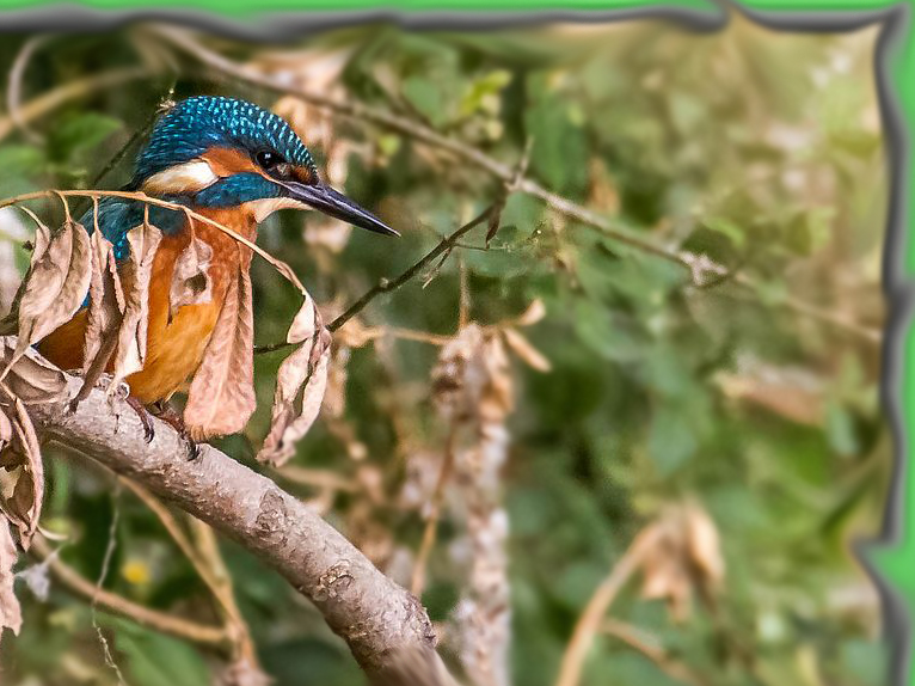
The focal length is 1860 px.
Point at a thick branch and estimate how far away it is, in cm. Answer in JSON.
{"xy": [176, 479], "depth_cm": 55.8}
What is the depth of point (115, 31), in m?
0.569
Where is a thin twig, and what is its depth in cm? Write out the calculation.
Position in the image: (495, 170)
Opposite edges: (160, 32), (877, 337)
Apparent size = sqrt((877 - 160)^2 + (337 - 32)^2) = 779 px
True size ≈ 25.6 cm
Depth = focal length * true size / apparent size = 1860 * 25.6 / 779 = 61.1 cm
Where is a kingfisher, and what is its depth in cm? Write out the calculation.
Position in the image: (217, 189)
Opposite edges: (124, 379), (268, 114)
Apparent size = sqrt((268 - 124)^2 + (379 - 114)^2) = 302 px
True size ≈ 9.5 cm
Depth = focal length * true size / apparent size = 1860 * 9.5 / 302 = 58.5 cm
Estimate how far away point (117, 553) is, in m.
0.612
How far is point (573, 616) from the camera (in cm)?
60.2
